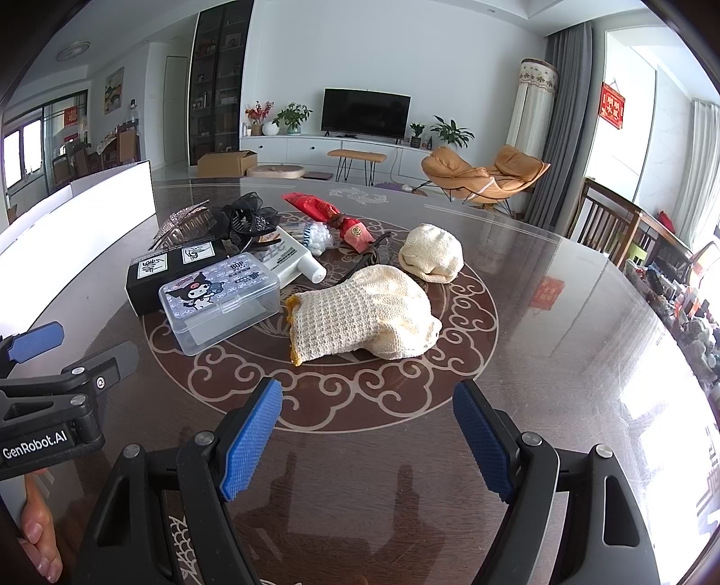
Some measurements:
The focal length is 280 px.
Question: Please report the distance between the lens and the spot at [578, 430].
Answer: Approximately 0.158 m.

Question: Who's closer to the camera, the spot at [328, 148] or the spot at [272, 213]?
Answer: The spot at [272, 213].

Question: distance camera the spot at [177, 114]
Answer: Approximately 2.699 m.

Question: depth from camera for the spot at [317, 401]
Answer: Approximately 0.166 m.

Question: State how much farther from the camera the spot at [230, 155] is than the spot at [582, 315].
Answer: Approximately 1.987 m.

Question: Roughly how far is the spot at [317, 401] from the spot at [272, 213] in the actual scene?
Answer: Approximately 0.199 m.

